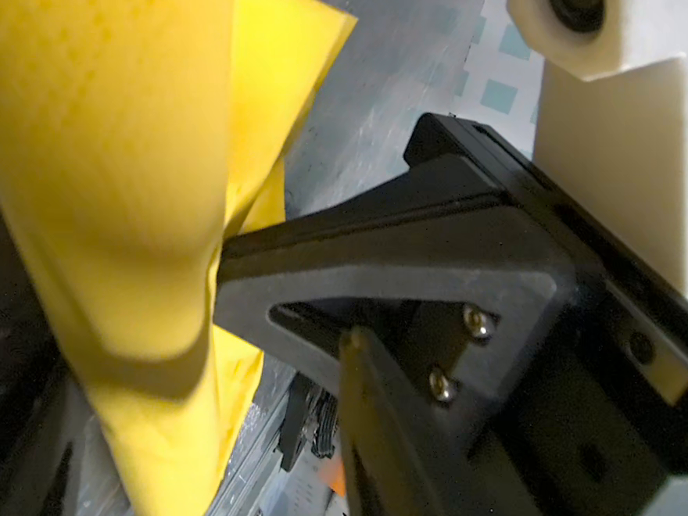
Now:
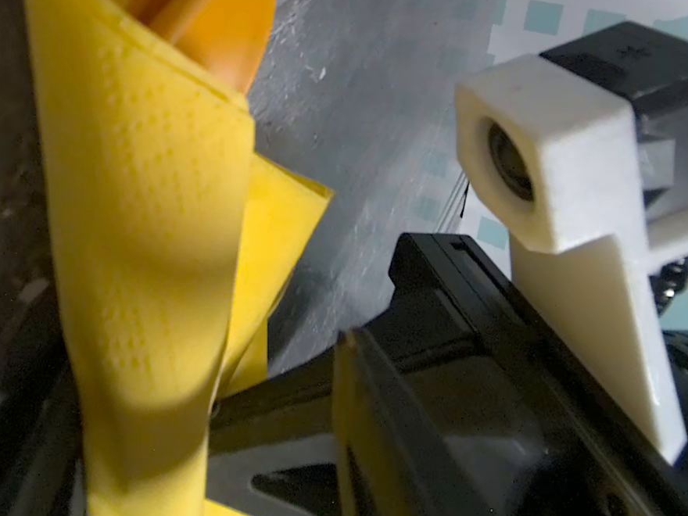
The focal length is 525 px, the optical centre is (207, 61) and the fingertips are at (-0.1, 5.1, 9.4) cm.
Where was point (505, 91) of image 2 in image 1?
out of view
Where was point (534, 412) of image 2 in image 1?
[566, 253]
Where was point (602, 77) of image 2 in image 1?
out of view
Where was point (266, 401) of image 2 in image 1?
[288, 236]
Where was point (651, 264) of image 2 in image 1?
out of view
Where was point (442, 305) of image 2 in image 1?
[468, 167]
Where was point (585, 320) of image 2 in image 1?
[628, 161]
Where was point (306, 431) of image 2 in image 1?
[331, 262]
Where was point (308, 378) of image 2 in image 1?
[331, 220]
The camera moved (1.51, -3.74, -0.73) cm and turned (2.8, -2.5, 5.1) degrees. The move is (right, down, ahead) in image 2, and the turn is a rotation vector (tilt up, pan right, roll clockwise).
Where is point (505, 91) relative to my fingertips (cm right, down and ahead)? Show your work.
In image 1: out of view, so can't triangulate
Estimated depth ≈ 11.6 cm
Right of the camera = (x − centre x) × depth ÷ focal length = (505 − 207) × 11.6 ÷ 525 = 6.6 cm
Down from the camera = (y − centre y) × depth ÷ focal length = (91 − 61) × 11.6 ÷ 525 = 0.7 cm
From the fingertips = (right, down, depth) − fingertips = (6.6, 0.7, 11.6) − (-0.1, 5.1, 9.4) = (6.7, -4.4, 2.2) cm
Between the fingers? no
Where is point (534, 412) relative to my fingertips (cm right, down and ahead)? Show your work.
In image 1: (566, 253)
Lens distortion: small
Without the rotation = (566, 253) rotated by (-2.8, 2.5, -5.1) degrees = (626, 254)
Disparity in y = 254 − 412 = -158 px
Pixels from centre = 254 − 61 = 193 px
Depth = (focal length × move down − pixels from centre × move ahead) ÷ disparity = (525 × (-3.74) − 193 × (-0.73)) ÷ (-158) = (-1963.5 − (-140.89)) ÷ (-158) = -1822.61 ÷ (-158) = 11.5 cm
Right of the camera ≈ 7.2 cm
Down from the camera ≈ 7.2 cm
From the fingertips = (right, down, depth) − fingertips = (7.2, 7.2, 11.5) − (-0.1, 5.1, 9.4) = (7.3, 2.1, 2.1) cm
Between the fingers? no
